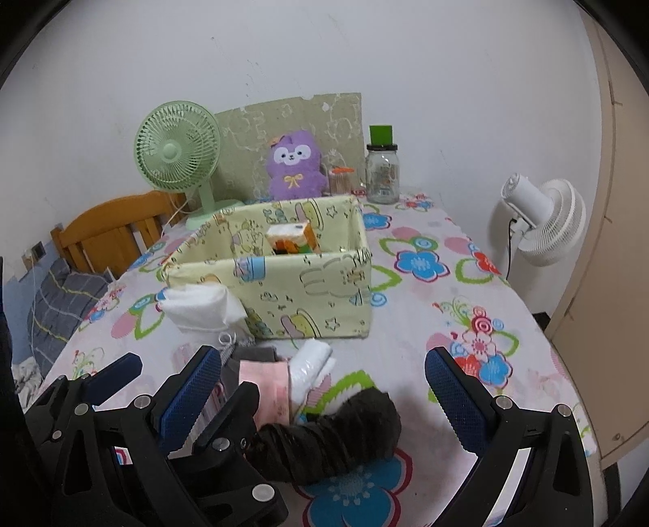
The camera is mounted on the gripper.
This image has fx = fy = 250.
Can you measure the white roll at <308, 371> to the surface at <420, 459> in cm?
=> roughly 11.8 centimeters
how much deeper in the frame is the tissue pack at <290, 239> than the white roll at <308, 371>
In cm, please.
=> The gap is 8.1 centimeters.
From the camera's point of view, how much farther is the pale yellow cartoon-print fabric box at <325, 296> than the black crinkled roll at <329, 434> in cm?
=> 7.0 centimeters farther.
I want to know how far the pink packet at <264, 385> is from the camera. In cm, please.
=> It's 17.4 centimeters away.
what depth is the surface at <305, 157> at
In cm, please.
=> About 54.1 centimeters from the camera.
Out of the surface at <361, 282> and the surface at <300, 111>, which one is the farther away?
=> I'd go with the surface at <300, 111>.
